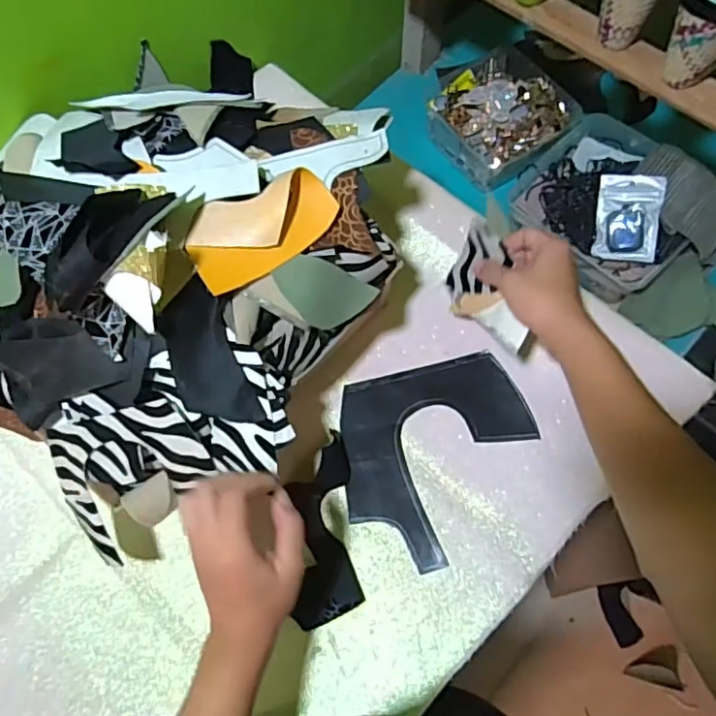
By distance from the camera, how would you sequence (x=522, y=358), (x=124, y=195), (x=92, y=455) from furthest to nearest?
(x=522, y=358) → (x=92, y=455) → (x=124, y=195)

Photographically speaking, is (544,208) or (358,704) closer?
(358,704)

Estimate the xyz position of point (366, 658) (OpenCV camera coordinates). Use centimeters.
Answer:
(0.6, 25.6, 51.7)

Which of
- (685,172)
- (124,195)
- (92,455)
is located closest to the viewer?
(124,195)

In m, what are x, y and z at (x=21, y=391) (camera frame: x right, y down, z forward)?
(-0.256, 0.026, 0.442)

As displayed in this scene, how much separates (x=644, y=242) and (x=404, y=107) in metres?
0.372

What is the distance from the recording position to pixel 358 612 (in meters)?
0.529

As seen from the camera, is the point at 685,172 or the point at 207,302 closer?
the point at 207,302

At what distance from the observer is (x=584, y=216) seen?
735mm

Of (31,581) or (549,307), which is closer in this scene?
(549,307)

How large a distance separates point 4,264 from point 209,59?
1.151 ft

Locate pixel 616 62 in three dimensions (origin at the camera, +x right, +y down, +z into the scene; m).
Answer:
(0.251, -0.289, 0.594)

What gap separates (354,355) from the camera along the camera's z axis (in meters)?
0.614

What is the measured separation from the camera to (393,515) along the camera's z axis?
55.4 cm

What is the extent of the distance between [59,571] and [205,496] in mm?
244

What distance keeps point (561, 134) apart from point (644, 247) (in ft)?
0.612

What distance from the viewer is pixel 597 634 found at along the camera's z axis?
3.917 feet

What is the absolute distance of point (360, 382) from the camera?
1.982ft

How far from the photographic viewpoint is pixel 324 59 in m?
0.878

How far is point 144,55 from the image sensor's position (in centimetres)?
59.0

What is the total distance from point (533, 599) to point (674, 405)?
2.460 ft

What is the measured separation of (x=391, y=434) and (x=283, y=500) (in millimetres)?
183

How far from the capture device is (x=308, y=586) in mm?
529
